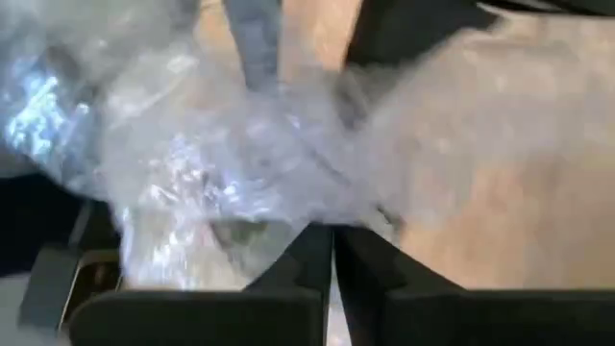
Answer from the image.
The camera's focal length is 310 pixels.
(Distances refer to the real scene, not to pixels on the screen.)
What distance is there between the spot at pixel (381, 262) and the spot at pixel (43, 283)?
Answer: 18.5 centimetres
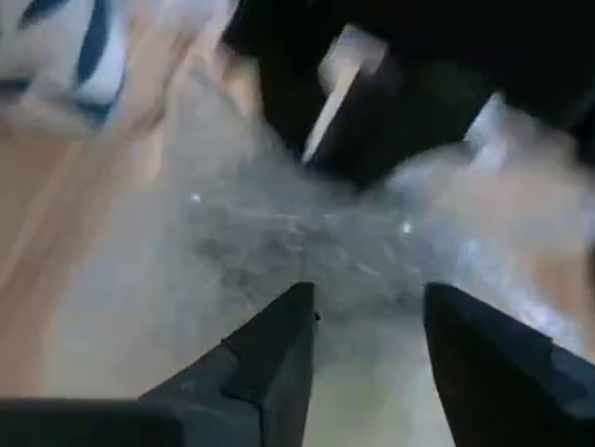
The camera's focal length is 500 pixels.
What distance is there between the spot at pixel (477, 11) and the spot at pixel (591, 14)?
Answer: 1.8 centimetres
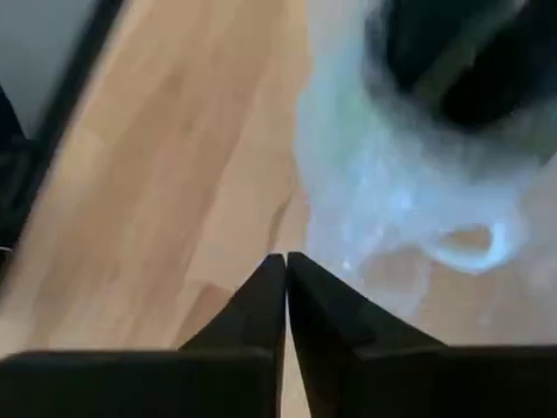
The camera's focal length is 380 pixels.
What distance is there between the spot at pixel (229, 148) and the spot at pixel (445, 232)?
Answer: 14.3 centimetres
